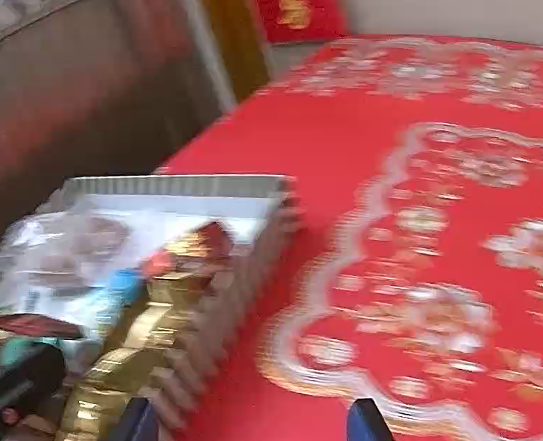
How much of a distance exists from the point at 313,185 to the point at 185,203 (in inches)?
3.86

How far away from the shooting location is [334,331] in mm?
220

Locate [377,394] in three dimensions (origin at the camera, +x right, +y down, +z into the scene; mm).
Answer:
(49, 78, 185)

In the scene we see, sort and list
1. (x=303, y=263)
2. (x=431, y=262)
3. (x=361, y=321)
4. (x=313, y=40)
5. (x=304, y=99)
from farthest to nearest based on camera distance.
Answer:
(x=313, y=40)
(x=304, y=99)
(x=303, y=263)
(x=431, y=262)
(x=361, y=321)

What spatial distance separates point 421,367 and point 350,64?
449 millimetres

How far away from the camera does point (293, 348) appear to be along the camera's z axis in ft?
0.716

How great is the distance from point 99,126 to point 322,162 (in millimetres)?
384

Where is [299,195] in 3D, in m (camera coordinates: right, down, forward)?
(0.021, -0.019, 0.327)

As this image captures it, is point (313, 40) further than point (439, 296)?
Yes

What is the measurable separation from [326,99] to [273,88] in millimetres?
92

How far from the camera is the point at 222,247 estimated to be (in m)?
0.256

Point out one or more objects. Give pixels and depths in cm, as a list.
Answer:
- tray (178, 186): 32.3 cm
- red tablecloth (505, 382): 17.1 cm

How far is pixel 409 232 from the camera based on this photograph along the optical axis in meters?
0.267

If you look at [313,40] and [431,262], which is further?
[313,40]

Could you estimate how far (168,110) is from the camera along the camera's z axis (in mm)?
697

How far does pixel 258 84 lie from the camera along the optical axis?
800 millimetres

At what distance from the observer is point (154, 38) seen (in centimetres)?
64.4

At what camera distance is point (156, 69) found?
2.171 feet
